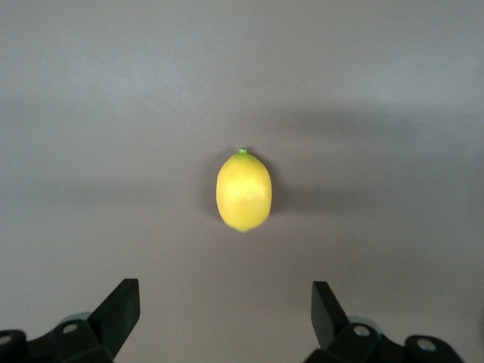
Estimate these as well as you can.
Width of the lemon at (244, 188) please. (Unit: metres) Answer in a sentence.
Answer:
I'd put it at 0.06 metres.
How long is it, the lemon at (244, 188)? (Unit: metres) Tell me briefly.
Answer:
Around 0.10 metres, longest side.
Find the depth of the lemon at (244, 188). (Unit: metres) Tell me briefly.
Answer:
Close to 0.31 metres.
